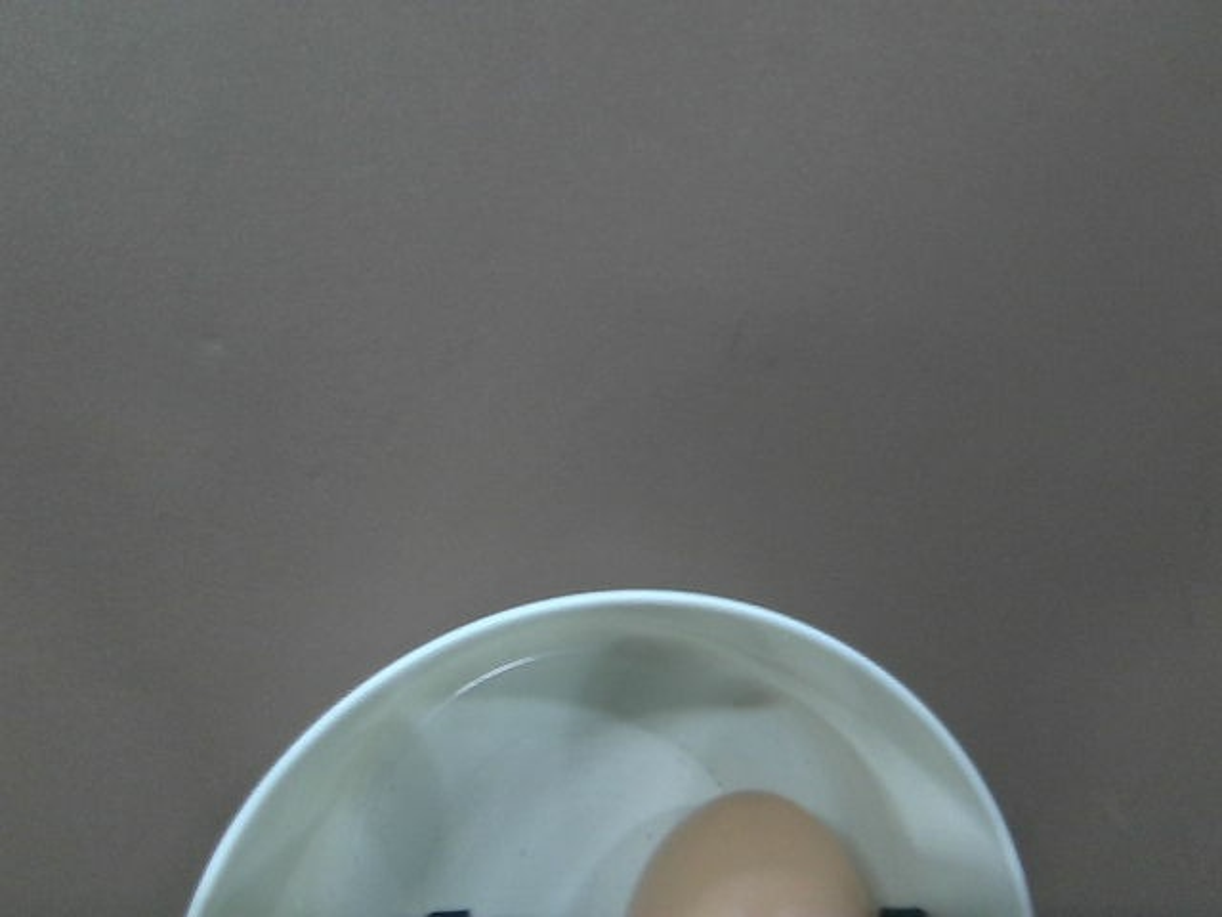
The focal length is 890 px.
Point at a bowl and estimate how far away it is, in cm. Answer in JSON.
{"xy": [506, 774], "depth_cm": 15.5}
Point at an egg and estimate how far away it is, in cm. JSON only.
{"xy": [749, 854], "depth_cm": 14.0}
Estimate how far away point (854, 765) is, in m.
0.147
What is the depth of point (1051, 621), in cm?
17.4
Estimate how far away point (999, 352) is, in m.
0.172
